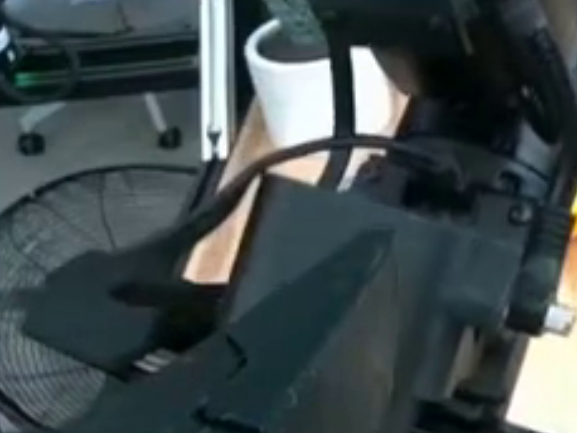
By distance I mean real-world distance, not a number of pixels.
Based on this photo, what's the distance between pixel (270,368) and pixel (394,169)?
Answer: ~13.3 centimetres
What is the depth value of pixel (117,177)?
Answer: ~113.9 centimetres
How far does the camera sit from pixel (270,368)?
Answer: ~7.2 centimetres
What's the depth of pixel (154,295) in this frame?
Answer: ~22.3 centimetres
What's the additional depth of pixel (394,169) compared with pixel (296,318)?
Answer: ~11.8 centimetres
